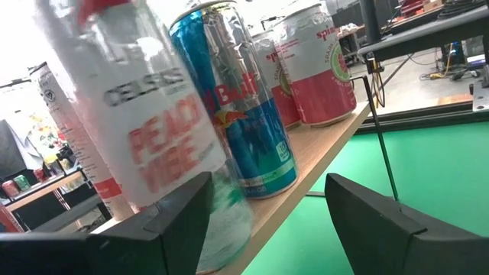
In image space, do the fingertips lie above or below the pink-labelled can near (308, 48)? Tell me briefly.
In the camera image, the fingertips are below the pink-labelled can near (308, 48).
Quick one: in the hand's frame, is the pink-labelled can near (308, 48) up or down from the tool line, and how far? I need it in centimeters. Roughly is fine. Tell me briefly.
Roughly 6 centimeters up.
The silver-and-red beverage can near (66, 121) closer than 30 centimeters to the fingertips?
yes
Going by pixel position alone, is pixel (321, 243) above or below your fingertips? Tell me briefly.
Pixel (321, 243) appears below the fingertips in the picture.
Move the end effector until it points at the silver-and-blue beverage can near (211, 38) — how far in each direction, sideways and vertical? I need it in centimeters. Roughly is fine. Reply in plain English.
Needs 3 centimeters to the left and 6 centimeters up to point at the silver-and-blue beverage can near (211, 38).
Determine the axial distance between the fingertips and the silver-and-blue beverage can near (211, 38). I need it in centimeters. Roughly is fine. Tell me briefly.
6 centimeters forward.
